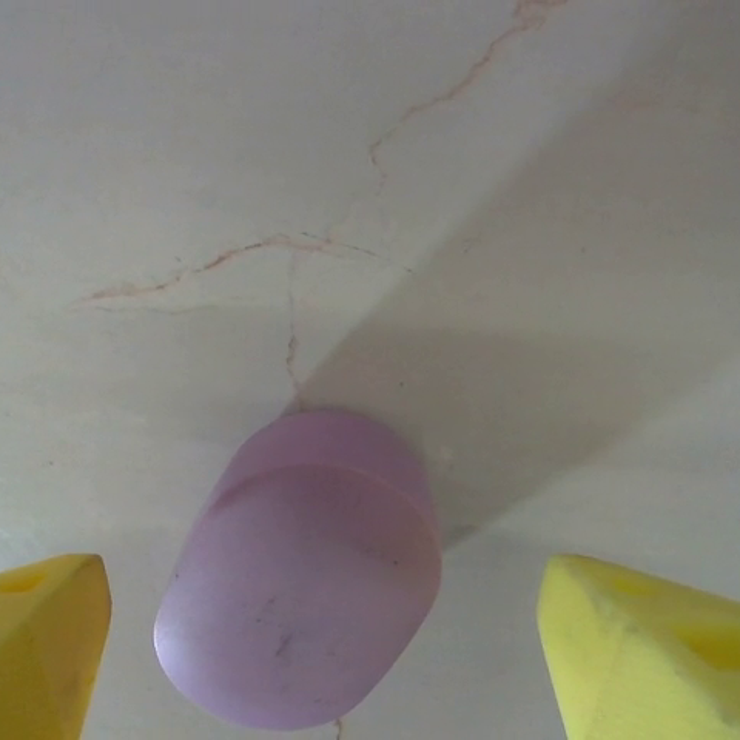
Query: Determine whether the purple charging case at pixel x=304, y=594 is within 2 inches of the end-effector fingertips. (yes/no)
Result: Yes.
